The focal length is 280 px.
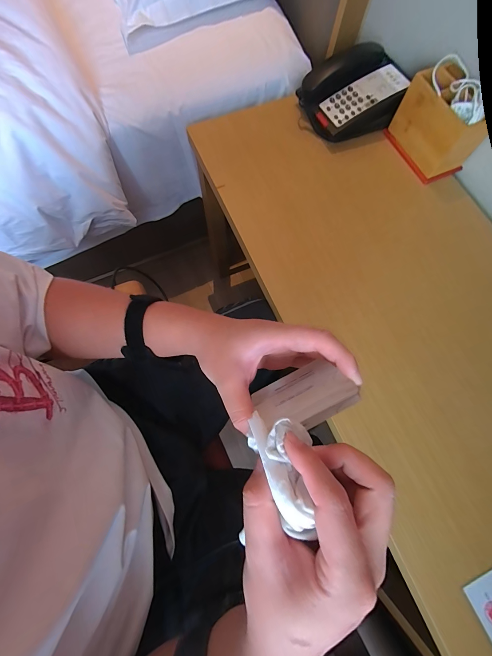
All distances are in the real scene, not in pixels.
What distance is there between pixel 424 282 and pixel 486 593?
19.00 inches

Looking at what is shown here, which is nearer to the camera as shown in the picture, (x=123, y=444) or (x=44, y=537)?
(x=44, y=537)

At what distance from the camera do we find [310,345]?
0.689ft

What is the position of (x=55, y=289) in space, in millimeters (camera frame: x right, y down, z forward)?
(-203, -41, 297)

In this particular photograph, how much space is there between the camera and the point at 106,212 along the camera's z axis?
692mm

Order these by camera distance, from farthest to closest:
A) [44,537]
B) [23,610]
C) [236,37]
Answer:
[236,37], [44,537], [23,610]

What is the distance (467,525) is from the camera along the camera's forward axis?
0.410 metres

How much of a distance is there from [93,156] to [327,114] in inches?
20.31

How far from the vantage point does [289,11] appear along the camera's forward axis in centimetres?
70.9

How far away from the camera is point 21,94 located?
53.6 cm

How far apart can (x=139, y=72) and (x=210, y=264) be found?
58.3 centimetres

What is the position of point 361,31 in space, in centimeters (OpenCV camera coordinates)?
(26.4, -67.9, 64.0)

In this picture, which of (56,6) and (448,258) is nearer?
(448,258)

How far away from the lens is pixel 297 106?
646mm

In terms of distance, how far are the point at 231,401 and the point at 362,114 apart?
665mm

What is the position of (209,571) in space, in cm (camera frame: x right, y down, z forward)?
(-4.6, 30.5, 35.2)

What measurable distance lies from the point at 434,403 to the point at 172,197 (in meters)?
0.823

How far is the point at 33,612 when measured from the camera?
17.0 cm

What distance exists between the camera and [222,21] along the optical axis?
2.234 feet

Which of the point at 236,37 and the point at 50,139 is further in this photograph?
the point at 236,37

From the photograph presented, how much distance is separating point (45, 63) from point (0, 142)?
176 mm

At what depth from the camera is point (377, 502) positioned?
0.534ft

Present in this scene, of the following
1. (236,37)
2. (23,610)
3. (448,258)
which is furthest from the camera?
(236,37)
